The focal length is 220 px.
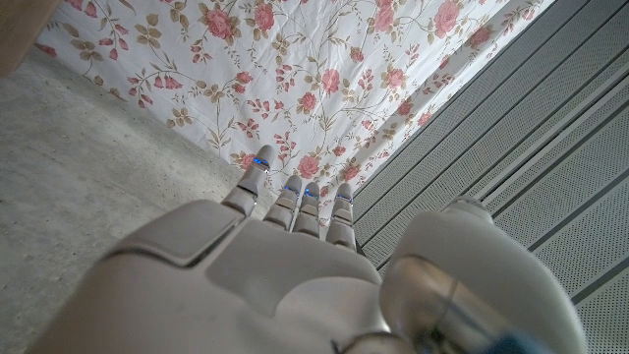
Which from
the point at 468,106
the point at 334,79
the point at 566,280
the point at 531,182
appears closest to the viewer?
the point at 334,79

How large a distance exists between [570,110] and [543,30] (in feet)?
2.43

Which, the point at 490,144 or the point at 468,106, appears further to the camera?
the point at 468,106

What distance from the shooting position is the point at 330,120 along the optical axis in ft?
2.40

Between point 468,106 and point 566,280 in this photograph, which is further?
point 468,106

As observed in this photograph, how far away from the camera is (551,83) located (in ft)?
4.35

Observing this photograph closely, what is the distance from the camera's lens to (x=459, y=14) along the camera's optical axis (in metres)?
0.66

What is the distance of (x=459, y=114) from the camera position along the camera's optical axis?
5.376 feet

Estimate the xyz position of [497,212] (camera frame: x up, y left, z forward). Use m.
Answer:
(-0.142, -0.968, 1.180)

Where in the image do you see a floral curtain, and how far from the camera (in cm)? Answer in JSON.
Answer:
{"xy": [294, 68], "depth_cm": 62.3}

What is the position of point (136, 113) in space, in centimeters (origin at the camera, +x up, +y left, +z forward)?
(20.5, 57.1, 68.2)

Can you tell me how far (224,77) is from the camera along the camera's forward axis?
586 millimetres

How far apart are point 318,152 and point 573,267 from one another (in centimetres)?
116.0

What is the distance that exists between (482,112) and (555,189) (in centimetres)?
67.1

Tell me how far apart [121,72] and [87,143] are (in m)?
0.17

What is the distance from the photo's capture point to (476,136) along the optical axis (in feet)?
4.83

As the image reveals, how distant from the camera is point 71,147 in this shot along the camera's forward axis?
0.44m

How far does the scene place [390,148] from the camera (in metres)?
0.85
